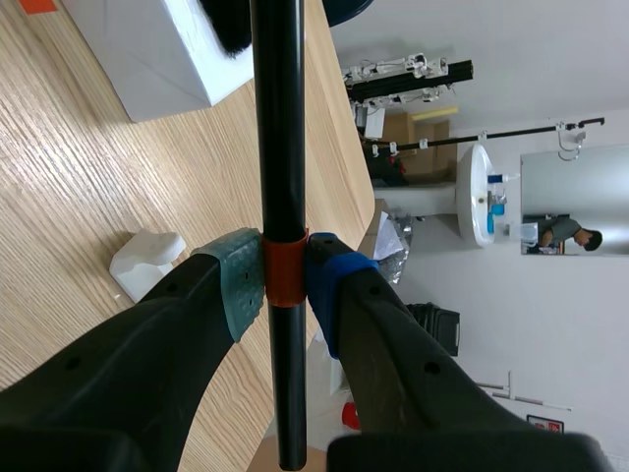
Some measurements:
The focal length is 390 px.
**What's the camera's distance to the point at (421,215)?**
2.41 m.

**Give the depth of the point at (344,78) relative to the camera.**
1.90 m.

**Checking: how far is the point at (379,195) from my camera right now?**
2.47 m.

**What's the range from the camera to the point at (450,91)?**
2.08 m.

